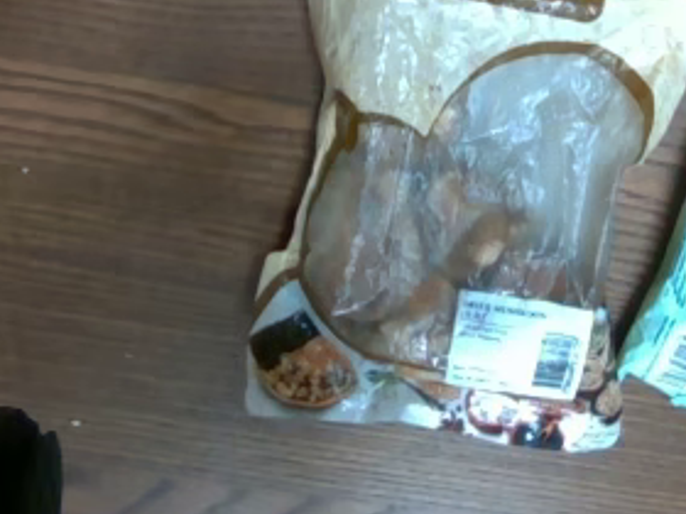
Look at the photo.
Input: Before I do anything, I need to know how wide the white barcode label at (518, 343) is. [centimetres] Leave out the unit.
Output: 4.8
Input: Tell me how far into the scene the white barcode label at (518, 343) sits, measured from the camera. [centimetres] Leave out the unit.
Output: 28.6
